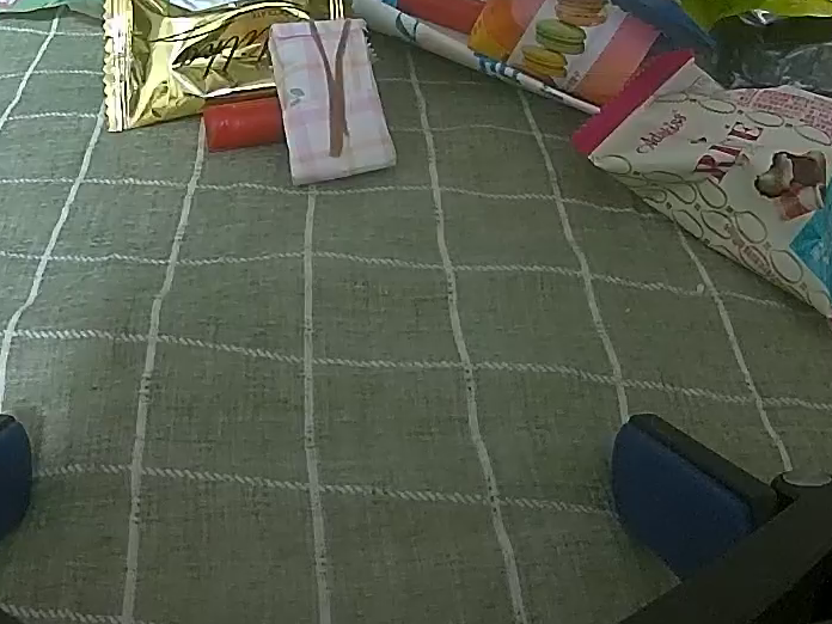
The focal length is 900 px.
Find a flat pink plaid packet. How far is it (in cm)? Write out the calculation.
Location: (335, 99)
Edge pixels: (279, 107), (377, 91)
Size in the image = sqrt((377 - 279)^2 + (107 - 91)^2) = 99 px
Actual size ≈ 2.5 cm
Depth = focal length * actual size / size in the image = 900 * 2.5 / 99 = 22.7 cm
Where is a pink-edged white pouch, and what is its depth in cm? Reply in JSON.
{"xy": [753, 177], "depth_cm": 18.5}
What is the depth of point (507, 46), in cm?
23.0
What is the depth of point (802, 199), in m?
0.180
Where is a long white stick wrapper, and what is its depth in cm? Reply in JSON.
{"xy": [454, 40], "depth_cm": 26.2}
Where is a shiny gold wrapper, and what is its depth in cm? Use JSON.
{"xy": [191, 52], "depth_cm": 23.7}
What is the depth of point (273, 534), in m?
0.139
